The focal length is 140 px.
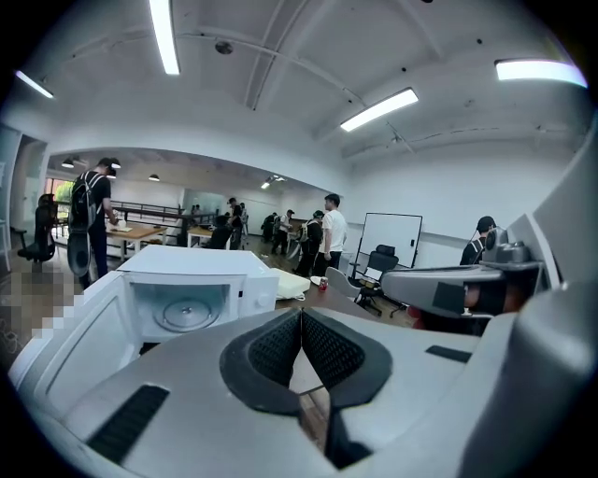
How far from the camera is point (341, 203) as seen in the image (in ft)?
12.183

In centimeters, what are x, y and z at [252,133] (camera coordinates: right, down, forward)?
(-94.3, -209.3, 236.3)

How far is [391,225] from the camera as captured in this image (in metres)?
2.426

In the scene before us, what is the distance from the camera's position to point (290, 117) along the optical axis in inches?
98.28

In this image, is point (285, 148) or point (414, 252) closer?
point (414, 252)

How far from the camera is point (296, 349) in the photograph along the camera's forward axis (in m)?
0.094

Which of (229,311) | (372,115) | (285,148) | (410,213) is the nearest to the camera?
(229,311)

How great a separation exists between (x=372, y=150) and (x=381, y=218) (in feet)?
5.233

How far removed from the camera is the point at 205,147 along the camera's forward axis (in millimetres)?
2051

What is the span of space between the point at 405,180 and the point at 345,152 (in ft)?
5.611

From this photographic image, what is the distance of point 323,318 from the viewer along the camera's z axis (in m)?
0.090

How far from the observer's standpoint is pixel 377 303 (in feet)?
7.456

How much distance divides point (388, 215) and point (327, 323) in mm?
3043

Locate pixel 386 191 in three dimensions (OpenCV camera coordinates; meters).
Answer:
(1.858, -1.003, 2.678)

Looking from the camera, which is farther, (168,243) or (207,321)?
(168,243)

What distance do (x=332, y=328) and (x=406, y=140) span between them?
3317mm

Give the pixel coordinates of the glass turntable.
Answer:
[186, 314]

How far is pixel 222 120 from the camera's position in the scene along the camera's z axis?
2.047m
